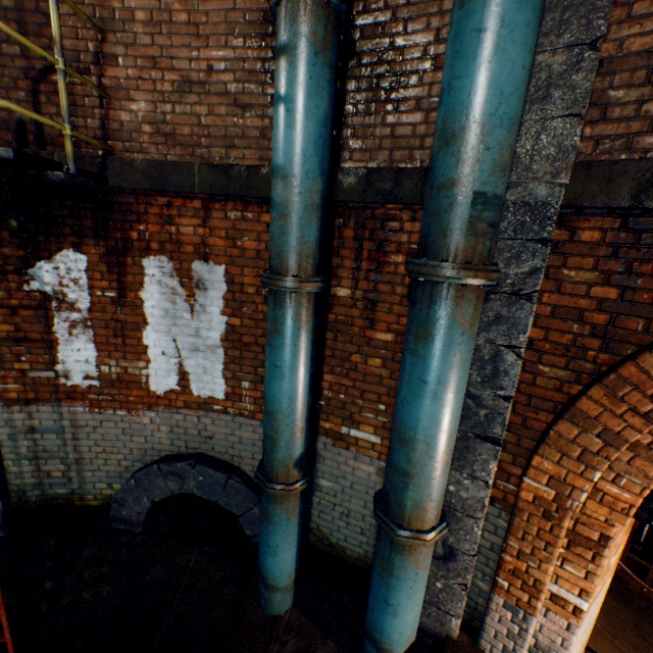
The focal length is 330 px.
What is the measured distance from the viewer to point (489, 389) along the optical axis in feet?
8.46

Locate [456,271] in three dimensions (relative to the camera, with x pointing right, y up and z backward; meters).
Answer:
(0.83, 0.35, -2.09)

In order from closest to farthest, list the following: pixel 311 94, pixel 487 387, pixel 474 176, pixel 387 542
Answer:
pixel 474 176 → pixel 311 94 → pixel 487 387 → pixel 387 542

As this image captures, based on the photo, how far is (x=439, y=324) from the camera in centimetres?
227

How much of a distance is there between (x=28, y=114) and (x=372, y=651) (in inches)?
212

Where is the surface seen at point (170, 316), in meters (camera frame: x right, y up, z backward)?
(-1.75, 0.11, -3.67)

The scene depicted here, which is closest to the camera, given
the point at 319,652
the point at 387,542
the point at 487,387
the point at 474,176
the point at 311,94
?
the point at 474,176

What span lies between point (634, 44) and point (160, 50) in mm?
3663

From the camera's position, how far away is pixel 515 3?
1787 mm

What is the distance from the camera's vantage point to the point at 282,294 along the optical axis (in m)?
2.73

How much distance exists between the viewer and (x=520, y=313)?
2377 millimetres

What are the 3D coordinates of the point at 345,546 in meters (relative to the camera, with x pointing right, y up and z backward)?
(0.22, -2.57, -3.82)

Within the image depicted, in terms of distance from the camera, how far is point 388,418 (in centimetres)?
328

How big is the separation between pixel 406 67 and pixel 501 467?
340 centimetres

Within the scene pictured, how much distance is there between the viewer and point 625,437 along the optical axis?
2195mm

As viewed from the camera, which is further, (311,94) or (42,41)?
(42,41)

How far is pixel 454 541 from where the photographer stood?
9.71 feet

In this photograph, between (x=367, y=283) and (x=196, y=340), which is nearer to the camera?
(x=367, y=283)

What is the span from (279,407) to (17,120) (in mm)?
3748

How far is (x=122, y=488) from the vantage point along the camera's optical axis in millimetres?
4113

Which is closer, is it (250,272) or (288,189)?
(288,189)

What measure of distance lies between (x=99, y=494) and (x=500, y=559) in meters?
4.73

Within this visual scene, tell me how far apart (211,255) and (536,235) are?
2.92 metres
